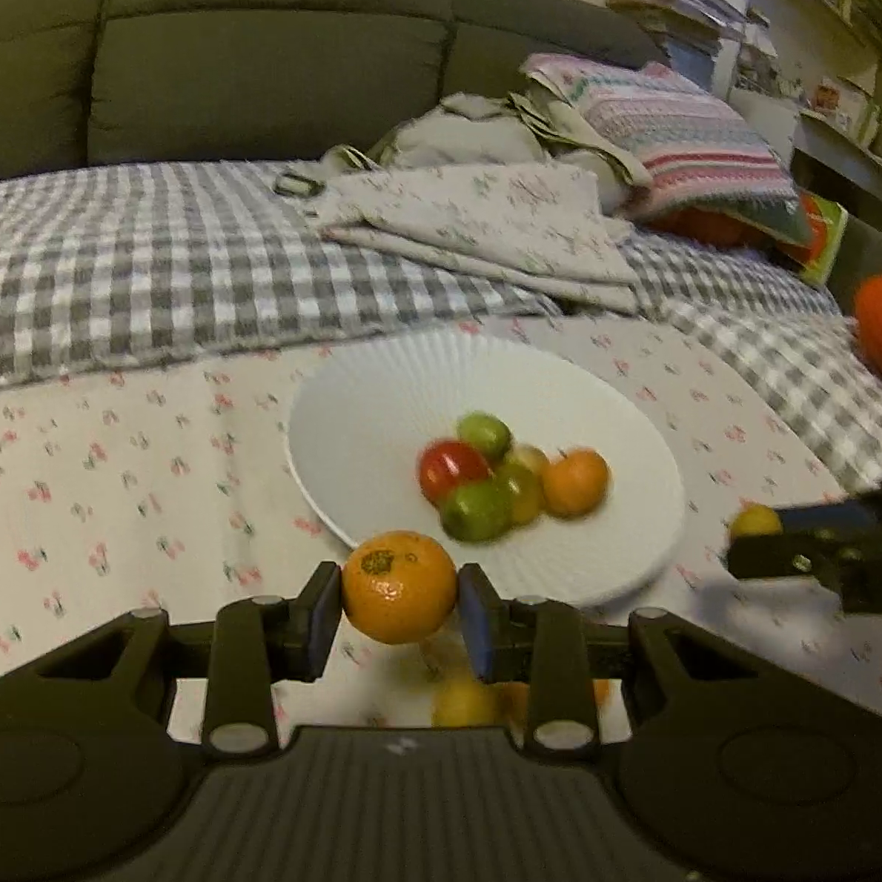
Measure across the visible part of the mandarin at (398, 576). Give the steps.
Physical size ≈ 3.2 cm
Opposite edges: (396, 530), (403, 643)
Apparent size = √((403 − 396)² + (643 − 530)²) = 113 px
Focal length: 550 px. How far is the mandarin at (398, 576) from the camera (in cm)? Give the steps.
Distance = focal length × physical size / apparent size = 550 × 3.2 / 113 = 15.6 cm
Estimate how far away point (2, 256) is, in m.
0.35
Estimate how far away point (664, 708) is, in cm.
6.3
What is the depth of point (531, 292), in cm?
46.0
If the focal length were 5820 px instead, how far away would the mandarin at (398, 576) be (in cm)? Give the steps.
Distance = focal length × physical size / apparent size = 5820 × 3.2 / 113 = 164.8 cm
